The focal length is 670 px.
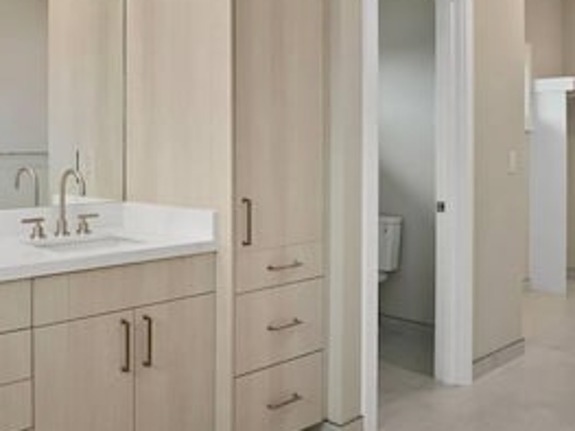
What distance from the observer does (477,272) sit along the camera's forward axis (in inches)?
153

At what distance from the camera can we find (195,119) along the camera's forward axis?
2476 millimetres

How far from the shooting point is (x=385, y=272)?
15.4ft

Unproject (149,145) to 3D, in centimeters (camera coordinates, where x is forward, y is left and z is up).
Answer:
(266, 57, 29)

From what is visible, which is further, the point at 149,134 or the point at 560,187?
the point at 560,187

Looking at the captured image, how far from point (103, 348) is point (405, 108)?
10.1 feet

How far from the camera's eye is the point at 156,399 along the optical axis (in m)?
2.29

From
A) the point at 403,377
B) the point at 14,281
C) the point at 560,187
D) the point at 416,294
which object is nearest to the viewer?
the point at 14,281

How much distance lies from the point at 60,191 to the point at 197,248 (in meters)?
0.63

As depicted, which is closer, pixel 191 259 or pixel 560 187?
pixel 191 259

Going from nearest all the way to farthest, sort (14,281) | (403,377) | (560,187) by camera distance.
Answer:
(14,281) < (403,377) < (560,187)

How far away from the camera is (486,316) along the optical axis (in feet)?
13.2

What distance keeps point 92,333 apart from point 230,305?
1.83 feet

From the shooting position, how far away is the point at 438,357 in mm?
3816

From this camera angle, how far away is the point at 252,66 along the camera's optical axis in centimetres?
245

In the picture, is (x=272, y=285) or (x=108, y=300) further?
(x=272, y=285)

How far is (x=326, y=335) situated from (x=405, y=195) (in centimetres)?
200

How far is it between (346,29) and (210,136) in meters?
0.81

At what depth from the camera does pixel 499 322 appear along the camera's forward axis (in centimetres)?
415

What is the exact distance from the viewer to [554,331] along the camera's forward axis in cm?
496

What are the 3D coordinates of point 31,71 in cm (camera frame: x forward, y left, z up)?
(245, 100, 56)

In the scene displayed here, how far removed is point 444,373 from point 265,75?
2.03 meters

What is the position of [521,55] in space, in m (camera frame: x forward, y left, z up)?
(4.24, -1.34, 0.95)
